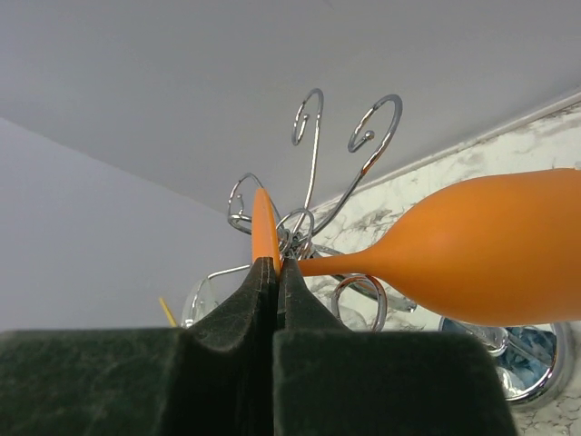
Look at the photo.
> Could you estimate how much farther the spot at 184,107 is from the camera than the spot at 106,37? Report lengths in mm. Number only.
114
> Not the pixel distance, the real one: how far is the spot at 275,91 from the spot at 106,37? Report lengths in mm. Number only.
264
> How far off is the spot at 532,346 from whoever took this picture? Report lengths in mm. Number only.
372
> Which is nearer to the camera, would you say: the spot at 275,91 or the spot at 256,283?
spot at 256,283
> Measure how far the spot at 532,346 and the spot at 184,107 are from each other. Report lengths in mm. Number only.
624
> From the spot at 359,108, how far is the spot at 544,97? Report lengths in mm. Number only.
259
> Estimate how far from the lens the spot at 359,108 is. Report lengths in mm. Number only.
575
